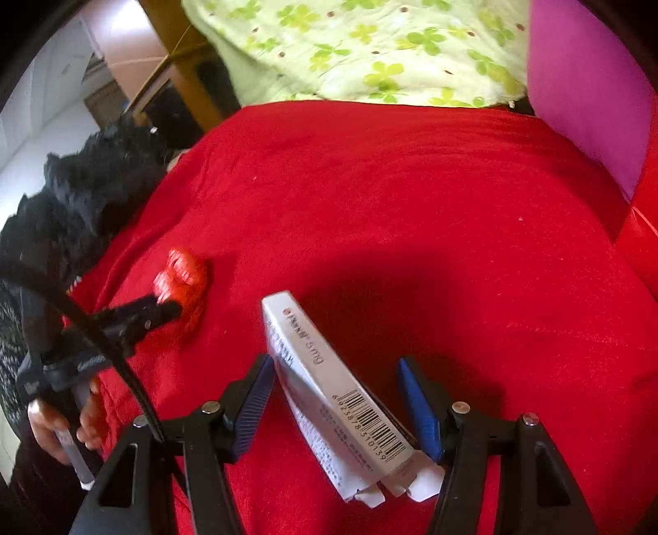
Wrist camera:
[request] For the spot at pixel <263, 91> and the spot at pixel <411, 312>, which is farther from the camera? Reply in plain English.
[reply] Looks like the spot at pixel <263, 91>.
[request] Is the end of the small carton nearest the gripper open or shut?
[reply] The end nearest the gripper is open, with its flaps sticking out.
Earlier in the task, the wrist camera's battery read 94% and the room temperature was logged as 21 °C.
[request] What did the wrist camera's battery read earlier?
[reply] The wrist camera's battery read 94%.
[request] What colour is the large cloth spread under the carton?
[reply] Red
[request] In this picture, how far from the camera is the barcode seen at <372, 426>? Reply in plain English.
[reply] 8.1 cm from the camera.
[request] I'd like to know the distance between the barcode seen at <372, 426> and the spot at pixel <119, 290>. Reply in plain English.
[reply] ~53.3 cm
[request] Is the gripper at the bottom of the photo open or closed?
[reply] The gripper is open, with its two jaws apart.
